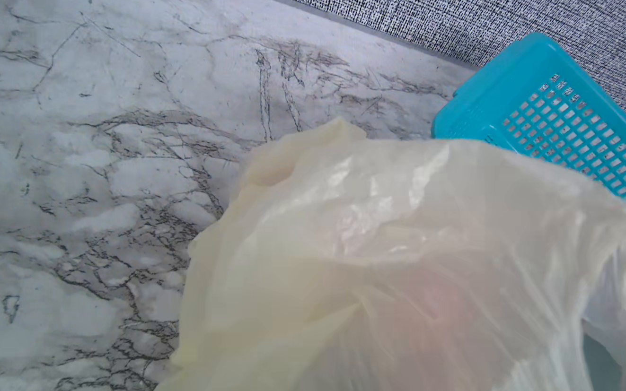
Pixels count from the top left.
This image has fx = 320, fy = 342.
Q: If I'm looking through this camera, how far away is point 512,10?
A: 42.4 cm
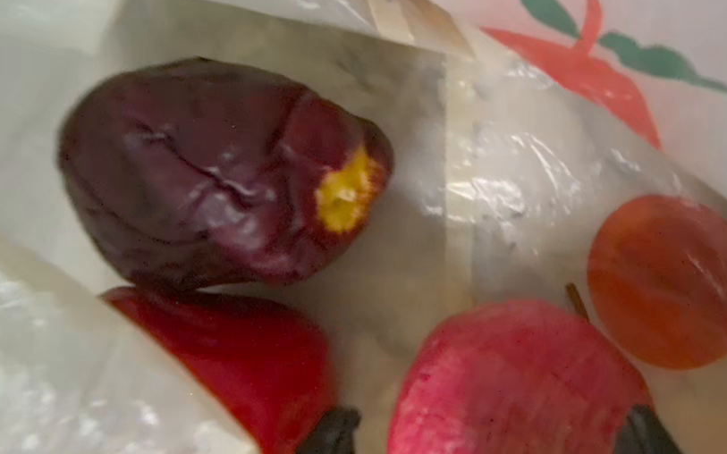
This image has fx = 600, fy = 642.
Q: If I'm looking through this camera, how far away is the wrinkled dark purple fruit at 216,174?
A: 14.4 cm
